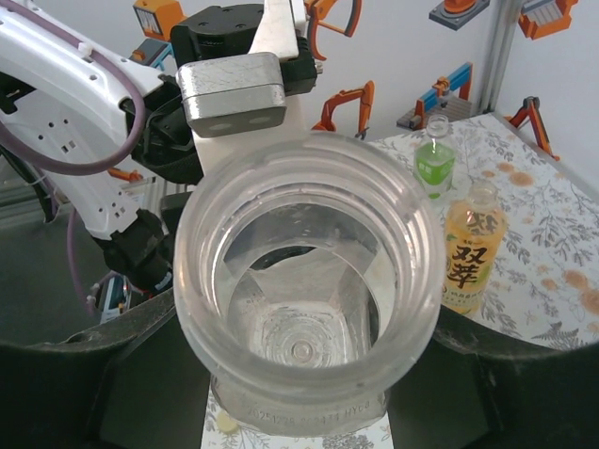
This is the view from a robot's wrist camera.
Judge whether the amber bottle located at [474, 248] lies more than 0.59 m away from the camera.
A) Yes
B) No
B) No
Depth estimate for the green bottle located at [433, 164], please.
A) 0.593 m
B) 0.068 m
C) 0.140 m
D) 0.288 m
A) 0.593 m
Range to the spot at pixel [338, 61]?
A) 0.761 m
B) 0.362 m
A) 0.761 m
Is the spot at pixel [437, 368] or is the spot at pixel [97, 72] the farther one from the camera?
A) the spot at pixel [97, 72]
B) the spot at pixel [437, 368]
A) the spot at pixel [97, 72]
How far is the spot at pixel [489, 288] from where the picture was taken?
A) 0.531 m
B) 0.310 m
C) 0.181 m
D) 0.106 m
A) 0.531 m
